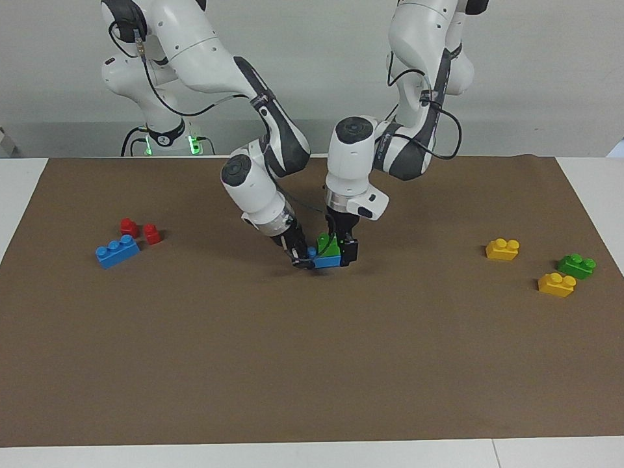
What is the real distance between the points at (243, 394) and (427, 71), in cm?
74.3
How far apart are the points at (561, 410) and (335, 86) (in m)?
1.441
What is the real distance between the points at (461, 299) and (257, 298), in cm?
49.3
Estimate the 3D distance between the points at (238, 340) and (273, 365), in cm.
10.0
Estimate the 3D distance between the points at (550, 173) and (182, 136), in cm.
116.2
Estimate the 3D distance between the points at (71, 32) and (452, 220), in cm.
154.6
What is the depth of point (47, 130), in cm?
189.2
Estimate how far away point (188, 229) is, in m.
1.074
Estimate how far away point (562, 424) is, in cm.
80.9
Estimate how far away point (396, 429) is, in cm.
79.5
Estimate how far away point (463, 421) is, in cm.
80.5
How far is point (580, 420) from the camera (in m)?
0.815
